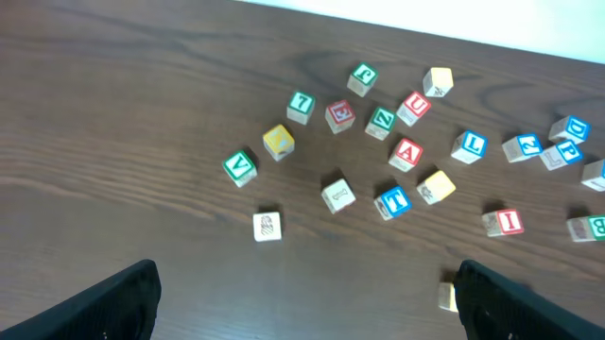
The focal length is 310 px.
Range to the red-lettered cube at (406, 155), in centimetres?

39.9

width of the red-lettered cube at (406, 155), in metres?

0.033

